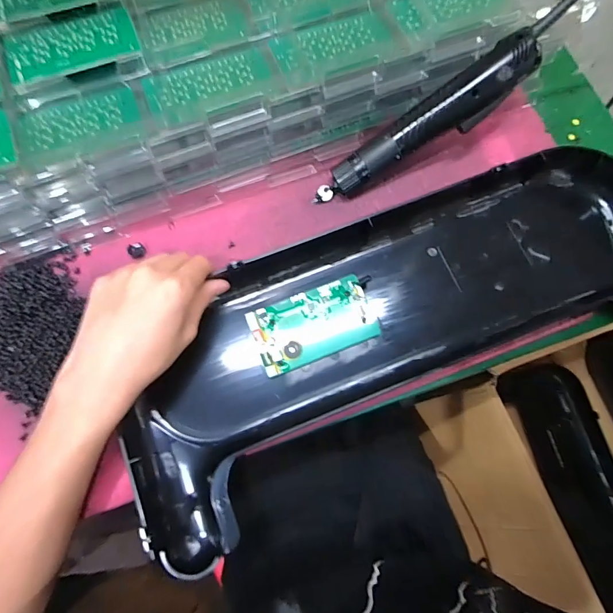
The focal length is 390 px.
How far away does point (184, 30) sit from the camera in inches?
13.84

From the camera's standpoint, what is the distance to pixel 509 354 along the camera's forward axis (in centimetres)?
35.3

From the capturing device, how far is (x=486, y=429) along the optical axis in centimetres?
58.9

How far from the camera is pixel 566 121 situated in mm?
421

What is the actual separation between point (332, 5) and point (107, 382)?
381 millimetres

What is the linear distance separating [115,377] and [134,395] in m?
0.020

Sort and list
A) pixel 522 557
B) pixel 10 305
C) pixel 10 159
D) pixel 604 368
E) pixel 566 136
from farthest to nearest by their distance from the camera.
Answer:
pixel 604 368 → pixel 522 557 → pixel 566 136 → pixel 10 305 → pixel 10 159

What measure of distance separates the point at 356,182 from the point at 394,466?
1.242ft

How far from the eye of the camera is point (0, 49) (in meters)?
0.323

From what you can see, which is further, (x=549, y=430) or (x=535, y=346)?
(x=549, y=430)

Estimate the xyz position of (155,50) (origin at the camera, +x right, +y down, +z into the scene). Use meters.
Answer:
(-0.133, -0.226, 0.342)

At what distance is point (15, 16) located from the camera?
331 mm

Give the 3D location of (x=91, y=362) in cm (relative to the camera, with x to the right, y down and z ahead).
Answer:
(-14.7, 3.8, 26.3)

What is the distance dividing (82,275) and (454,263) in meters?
0.351

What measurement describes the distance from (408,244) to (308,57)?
18.9 cm

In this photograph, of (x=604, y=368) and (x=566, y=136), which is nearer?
(x=566, y=136)

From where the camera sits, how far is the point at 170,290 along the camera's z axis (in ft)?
0.884

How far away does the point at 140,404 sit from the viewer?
316 millimetres

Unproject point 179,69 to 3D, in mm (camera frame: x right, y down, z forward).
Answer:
(-111, -208, 338)

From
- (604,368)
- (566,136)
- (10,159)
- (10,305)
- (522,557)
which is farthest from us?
(604,368)

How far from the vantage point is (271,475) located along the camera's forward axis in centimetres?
51.8

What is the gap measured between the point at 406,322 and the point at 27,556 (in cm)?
33.3

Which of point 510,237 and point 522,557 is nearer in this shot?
point 510,237
